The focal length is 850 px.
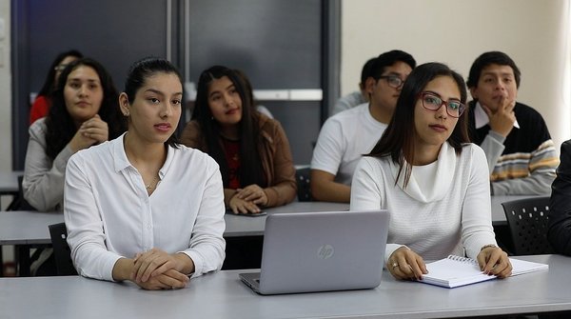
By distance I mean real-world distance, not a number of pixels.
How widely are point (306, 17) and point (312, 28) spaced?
0.09 metres

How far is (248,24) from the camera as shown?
6.11 meters

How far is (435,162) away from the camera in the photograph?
2.88 meters

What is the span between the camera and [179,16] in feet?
19.5

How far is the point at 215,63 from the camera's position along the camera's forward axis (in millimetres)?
6070

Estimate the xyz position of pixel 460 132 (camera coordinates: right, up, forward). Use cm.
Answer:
(61, 9, 297)

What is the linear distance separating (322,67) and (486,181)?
3.51m

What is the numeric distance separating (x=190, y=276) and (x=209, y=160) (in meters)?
0.47

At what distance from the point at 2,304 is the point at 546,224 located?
6.91 ft

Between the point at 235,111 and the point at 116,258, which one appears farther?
the point at 235,111

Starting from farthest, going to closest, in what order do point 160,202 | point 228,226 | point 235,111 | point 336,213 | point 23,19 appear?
1. point 23,19
2. point 235,111
3. point 228,226
4. point 160,202
5. point 336,213

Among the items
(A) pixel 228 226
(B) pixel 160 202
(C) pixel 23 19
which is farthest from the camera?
(C) pixel 23 19

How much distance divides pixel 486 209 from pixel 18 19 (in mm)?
3866

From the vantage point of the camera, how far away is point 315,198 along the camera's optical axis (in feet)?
13.3

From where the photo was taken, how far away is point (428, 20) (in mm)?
6352

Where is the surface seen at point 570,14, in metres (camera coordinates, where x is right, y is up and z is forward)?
(2.09, 1.06, 6.24)

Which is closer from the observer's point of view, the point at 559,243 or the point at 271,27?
the point at 559,243

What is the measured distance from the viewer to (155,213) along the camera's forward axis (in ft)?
8.66

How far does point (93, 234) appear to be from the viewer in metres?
2.53

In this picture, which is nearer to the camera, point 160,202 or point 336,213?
point 336,213

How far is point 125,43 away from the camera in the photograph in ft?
19.4

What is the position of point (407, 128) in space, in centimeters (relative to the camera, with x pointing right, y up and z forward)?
(41, 11, 285)

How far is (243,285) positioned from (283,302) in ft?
0.71
